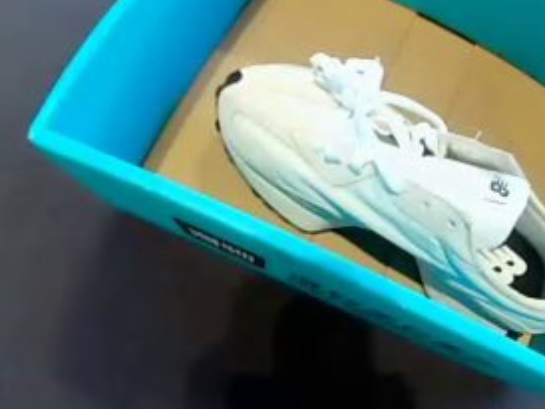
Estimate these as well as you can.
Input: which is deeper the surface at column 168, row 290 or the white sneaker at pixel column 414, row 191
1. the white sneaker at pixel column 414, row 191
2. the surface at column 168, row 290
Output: 2
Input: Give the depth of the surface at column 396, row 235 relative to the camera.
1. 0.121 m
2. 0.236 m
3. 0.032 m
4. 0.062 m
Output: 2
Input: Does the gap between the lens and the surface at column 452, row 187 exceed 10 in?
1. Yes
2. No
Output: 2
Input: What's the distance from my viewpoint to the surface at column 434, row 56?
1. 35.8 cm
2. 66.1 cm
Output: 1
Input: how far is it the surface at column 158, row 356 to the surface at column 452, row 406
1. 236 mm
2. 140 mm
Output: 1
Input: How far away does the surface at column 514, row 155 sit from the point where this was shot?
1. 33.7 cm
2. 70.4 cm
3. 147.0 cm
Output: 1
